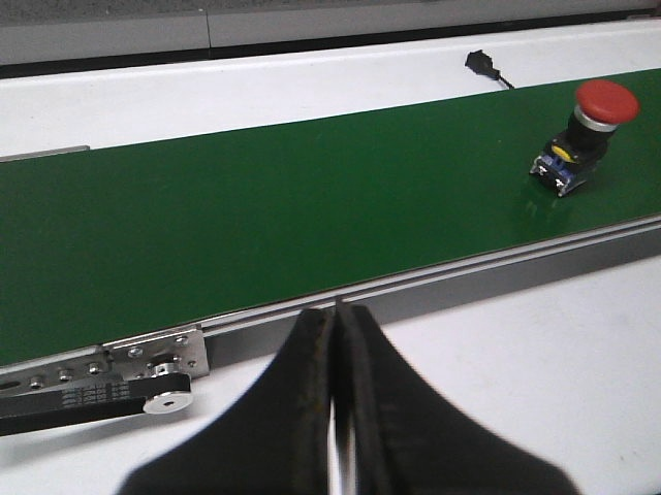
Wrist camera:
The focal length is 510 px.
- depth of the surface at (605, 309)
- around 15.6 in
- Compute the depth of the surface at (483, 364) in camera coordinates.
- around 14.2 in
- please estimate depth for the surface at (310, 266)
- around 12.4 in
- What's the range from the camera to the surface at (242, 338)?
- around 13.0 in
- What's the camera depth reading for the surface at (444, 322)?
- around 14.8 in
